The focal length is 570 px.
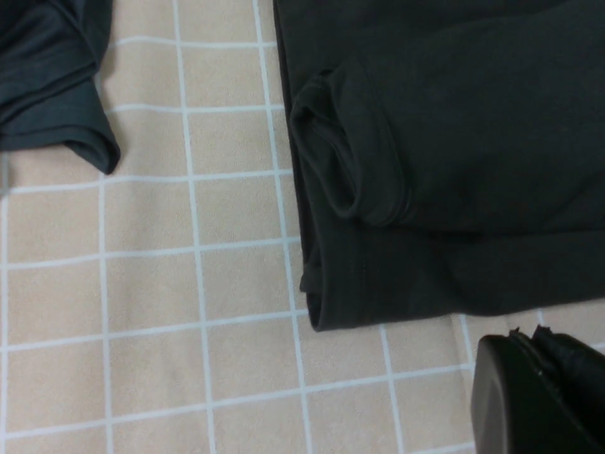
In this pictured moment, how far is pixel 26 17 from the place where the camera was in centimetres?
30.1

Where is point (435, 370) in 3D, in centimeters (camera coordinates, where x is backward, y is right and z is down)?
(-30.8, 7.2, 7.8)

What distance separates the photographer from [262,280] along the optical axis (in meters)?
0.30

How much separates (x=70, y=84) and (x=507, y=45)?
0.785 feet

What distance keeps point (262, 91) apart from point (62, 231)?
0.437 feet

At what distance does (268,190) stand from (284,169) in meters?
0.02

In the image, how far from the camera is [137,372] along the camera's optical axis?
0.922ft

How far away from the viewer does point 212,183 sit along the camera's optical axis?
312 mm

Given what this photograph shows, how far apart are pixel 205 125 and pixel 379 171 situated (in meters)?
0.10

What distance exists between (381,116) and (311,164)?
0.05m

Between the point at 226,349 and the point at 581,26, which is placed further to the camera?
the point at 581,26

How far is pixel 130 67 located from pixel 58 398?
17.7cm

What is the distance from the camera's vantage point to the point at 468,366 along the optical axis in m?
0.31

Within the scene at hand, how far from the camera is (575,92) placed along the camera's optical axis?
1.048 ft

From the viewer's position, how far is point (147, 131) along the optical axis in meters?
0.31

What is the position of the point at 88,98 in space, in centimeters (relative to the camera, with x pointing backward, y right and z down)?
(-29.9, -11.1, -6.7)

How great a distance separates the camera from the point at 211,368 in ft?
0.94

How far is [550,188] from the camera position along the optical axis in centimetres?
30.3

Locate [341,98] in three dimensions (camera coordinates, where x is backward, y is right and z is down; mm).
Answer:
(-310, 21, -70)
